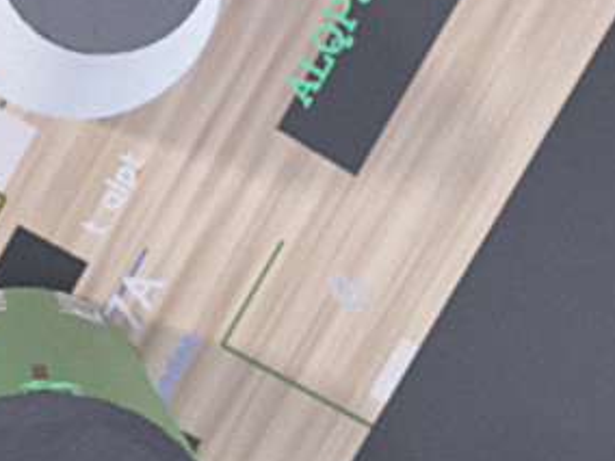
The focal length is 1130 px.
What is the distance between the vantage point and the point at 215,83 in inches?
12.31

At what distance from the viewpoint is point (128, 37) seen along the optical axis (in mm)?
153

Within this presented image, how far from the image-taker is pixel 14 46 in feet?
0.575

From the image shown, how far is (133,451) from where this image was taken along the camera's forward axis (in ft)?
0.680

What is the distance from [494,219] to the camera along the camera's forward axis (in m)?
0.345

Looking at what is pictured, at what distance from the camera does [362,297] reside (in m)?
0.334

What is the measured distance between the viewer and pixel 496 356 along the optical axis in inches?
13.86
